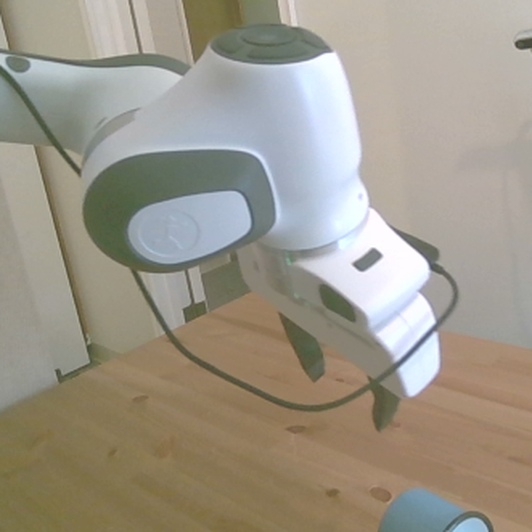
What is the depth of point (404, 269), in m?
0.42
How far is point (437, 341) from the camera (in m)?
0.45
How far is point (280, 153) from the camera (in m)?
0.37
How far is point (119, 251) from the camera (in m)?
0.37
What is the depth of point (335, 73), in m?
0.37
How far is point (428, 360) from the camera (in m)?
0.45
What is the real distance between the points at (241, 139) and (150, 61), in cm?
13.7
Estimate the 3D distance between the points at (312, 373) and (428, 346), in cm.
18.6
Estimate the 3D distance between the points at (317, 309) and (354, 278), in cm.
8.4
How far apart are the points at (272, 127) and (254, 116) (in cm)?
1.2
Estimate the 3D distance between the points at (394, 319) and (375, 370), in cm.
6.4
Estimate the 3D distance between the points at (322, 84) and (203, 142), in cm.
7.6
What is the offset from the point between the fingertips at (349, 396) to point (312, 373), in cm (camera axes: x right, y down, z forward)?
-3.5, -1.7, 1.5
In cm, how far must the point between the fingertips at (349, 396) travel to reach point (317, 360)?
4.5
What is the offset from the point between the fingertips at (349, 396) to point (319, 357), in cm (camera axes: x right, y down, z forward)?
-2.9, -3.3, 1.3
